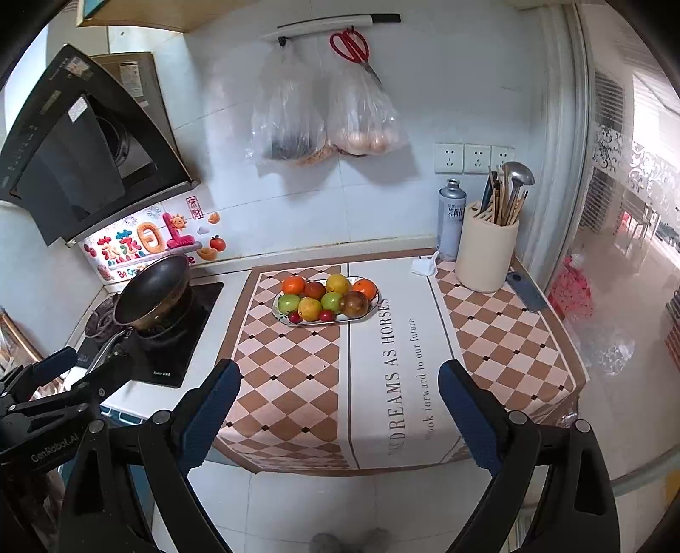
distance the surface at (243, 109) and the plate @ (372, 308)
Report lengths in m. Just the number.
0.623

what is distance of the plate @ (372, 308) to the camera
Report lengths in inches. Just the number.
24.9

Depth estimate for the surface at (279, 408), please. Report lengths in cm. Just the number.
49.6

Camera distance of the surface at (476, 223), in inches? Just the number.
21.7

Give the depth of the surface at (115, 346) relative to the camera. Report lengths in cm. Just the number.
64.5

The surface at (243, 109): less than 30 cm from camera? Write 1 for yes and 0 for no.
0

